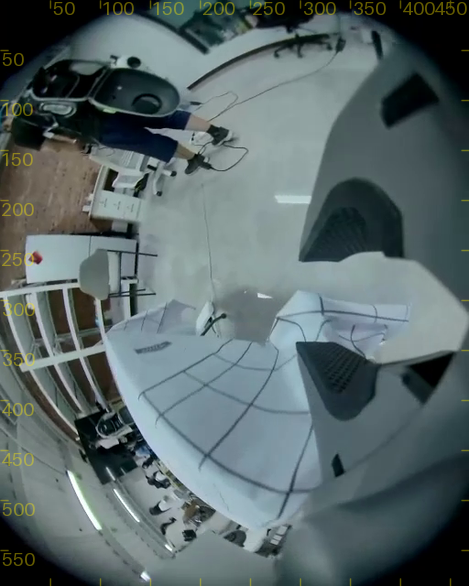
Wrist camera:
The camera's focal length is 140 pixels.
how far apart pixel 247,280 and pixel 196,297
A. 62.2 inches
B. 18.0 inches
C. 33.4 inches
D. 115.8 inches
B

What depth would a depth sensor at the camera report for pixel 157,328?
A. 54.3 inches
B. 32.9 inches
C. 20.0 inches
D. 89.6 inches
C

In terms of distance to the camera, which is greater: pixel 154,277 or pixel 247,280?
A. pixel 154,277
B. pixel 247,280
A

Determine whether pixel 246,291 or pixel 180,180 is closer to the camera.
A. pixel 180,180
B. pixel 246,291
B

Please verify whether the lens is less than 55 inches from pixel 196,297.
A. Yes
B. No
A

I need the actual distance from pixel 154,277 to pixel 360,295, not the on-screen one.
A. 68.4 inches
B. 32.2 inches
A

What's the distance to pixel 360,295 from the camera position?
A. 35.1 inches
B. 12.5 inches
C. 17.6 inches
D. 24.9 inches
C

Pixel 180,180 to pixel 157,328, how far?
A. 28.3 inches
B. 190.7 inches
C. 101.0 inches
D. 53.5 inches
D

